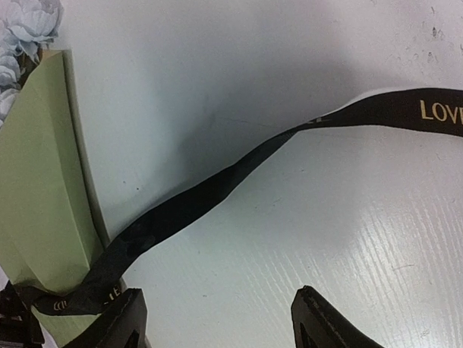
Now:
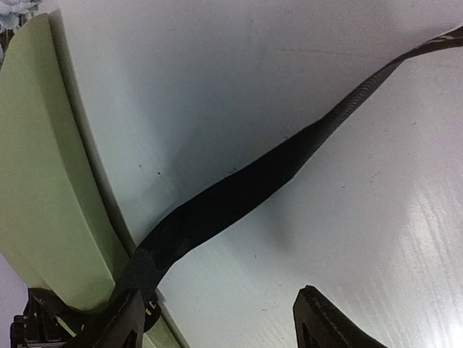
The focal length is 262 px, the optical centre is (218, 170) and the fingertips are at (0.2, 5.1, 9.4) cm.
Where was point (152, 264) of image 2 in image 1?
[124, 253]
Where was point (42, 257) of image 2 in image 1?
[31, 246]
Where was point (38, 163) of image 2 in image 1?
[42, 170]
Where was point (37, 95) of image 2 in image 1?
[47, 116]
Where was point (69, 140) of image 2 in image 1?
[70, 157]
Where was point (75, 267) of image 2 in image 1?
[59, 254]
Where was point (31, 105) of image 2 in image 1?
[41, 123]
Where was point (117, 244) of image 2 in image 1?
[96, 239]
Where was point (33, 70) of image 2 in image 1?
[48, 97]
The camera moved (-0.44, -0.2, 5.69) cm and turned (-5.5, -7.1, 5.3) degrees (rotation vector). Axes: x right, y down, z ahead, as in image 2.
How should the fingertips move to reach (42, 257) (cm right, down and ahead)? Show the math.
In image 1: (31, 246)
Lens distortion: too large to triangulate
Estimated depth ~ 16.7 cm
Right of the camera ~ -13.8 cm
Down from the camera ~ 6.8 cm
From the fingertips = (right, down, depth) - fingertips = (-13.8, 6.8, 16.7) - (0.2, 5.1, 9.4) = (-14.0, 1.7, 7.3) cm
Would closing now pinch that exact spot? no
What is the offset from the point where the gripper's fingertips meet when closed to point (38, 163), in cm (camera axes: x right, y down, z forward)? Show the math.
In image 1: (42, 170)
Lens distortion: large, but it mostly cancels out here
With the camera's turn undone = (42, 170) rotated by (5.5, 7.1, -5.3) degrees = (85, 159)
Disparity in x = 85 - 38 = 47 px
Pixels from centre = 85 - 218 = -133 px
Depth = (focal length * move right - pixels from centre * move ahead) / disparity = (262 * (-0.44) - (-133) * 5.69) / 47 = (-115.28 - (-756.77)) / 47 = 641.49 / 47 = 13.6 cm
Right of the camera ~ -11.1 cm
Down from the camera ~ -0.4 cm
From the fingertips = (right, down, depth) - fingertips = (-11.1, -0.4, 13.6) - (0.2, 5.1, 9.4) = (-11.3, -5.5, 4.2) cm
Would closing now pinch that exact spot? no
